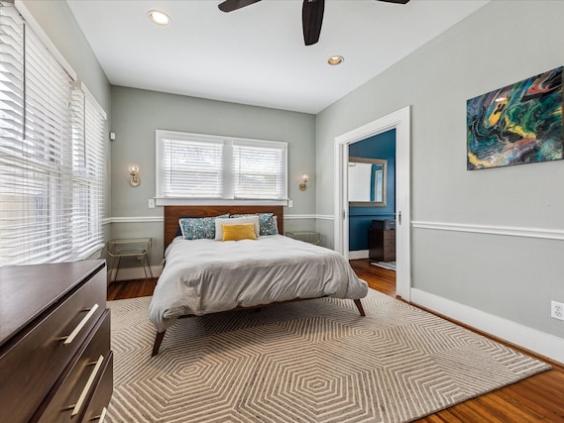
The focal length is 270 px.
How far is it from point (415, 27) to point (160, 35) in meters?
2.38

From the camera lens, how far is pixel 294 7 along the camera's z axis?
2.22m

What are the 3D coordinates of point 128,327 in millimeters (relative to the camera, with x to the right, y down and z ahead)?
(-1300, 980, 2260)

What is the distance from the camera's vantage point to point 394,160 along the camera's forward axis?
5.65 metres

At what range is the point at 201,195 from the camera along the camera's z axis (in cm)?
407

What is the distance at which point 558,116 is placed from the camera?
1820mm

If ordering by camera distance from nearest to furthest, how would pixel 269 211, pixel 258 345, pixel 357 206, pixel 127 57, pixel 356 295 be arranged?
pixel 258 345 < pixel 356 295 < pixel 127 57 < pixel 269 211 < pixel 357 206

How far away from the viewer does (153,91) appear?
383 centimetres

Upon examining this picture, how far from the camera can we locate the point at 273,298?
2.16 metres

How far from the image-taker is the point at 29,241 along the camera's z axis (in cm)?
160

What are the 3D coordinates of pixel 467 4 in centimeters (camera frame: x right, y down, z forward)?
(149, -167, 224)

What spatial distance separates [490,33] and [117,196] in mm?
4346

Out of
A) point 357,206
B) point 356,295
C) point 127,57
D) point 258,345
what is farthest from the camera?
point 357,206

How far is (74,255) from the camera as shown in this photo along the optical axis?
2.25m

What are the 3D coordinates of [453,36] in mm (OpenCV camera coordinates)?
(1548, -1588, 2509)

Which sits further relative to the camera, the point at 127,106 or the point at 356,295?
the point at 127,106

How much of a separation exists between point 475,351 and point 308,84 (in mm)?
3336

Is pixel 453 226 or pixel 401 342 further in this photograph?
pixel 453 226

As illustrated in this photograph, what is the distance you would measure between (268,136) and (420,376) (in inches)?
148

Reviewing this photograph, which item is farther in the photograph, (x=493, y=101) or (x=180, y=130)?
(x=180, y=130)

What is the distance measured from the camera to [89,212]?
275 centimetres

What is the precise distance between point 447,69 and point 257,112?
270 cm

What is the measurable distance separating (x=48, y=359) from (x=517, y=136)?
280 cm
